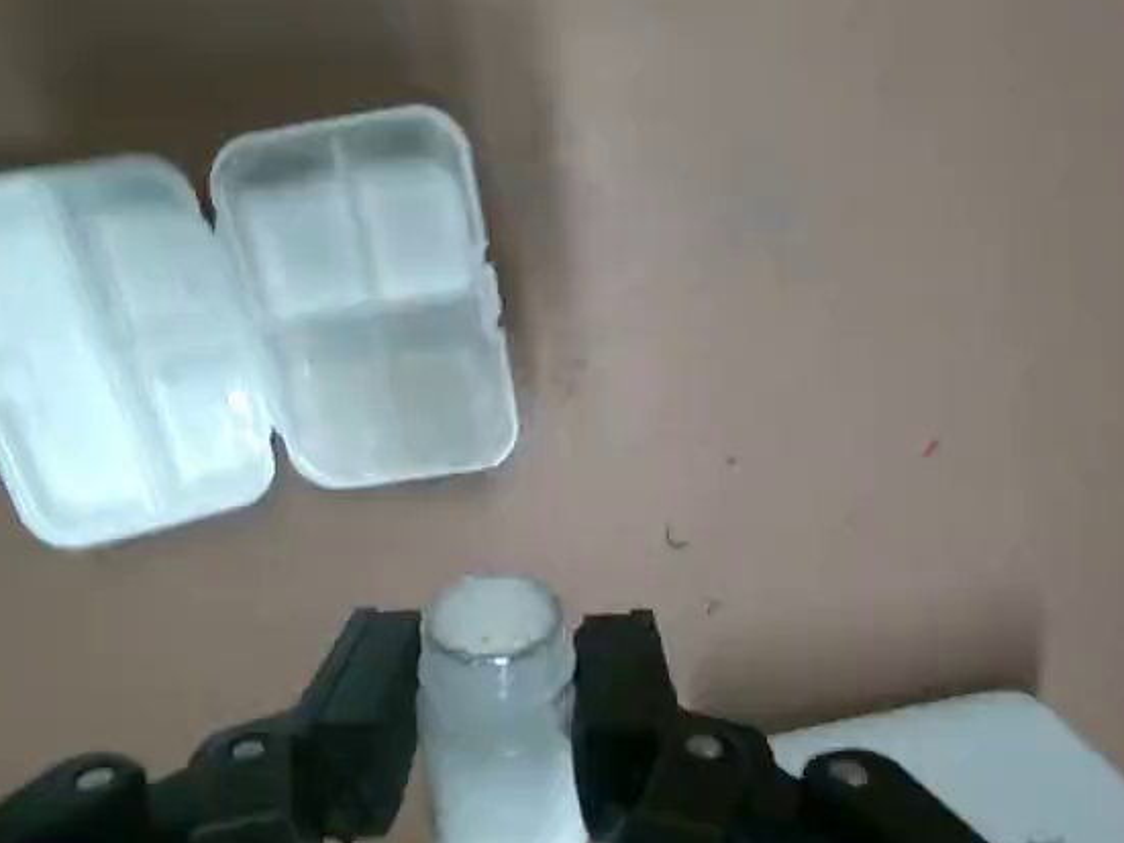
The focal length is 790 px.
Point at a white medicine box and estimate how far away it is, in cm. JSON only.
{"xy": [131, 350], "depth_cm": 23.4}
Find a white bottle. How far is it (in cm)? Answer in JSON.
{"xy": [498, 652], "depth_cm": 11.9}
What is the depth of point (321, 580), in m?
0.28
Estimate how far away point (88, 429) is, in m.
0.24
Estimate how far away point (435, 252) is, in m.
0.23
